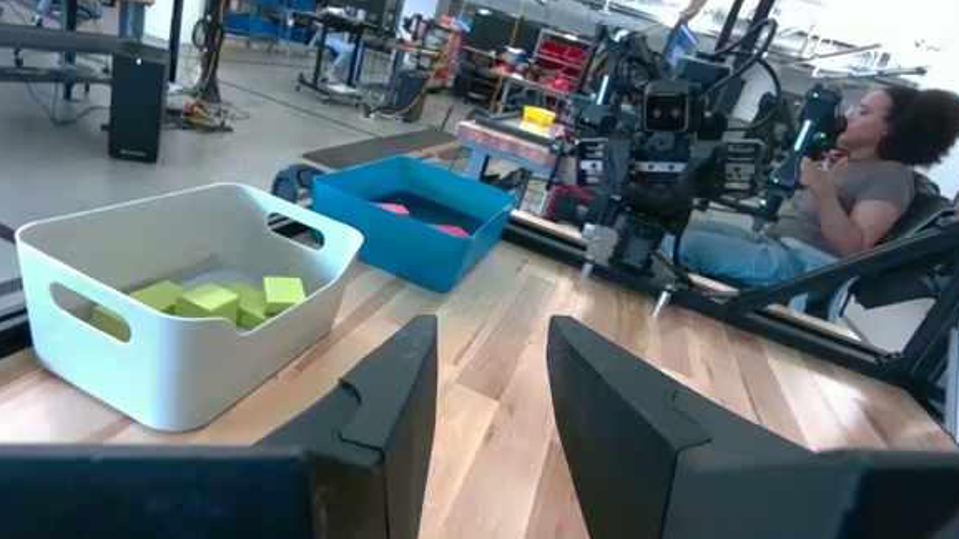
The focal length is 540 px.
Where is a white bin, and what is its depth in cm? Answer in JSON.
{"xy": [188, 237], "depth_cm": 42.8}
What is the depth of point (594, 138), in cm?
65.3
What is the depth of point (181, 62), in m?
4.72
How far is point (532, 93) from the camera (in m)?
4.63
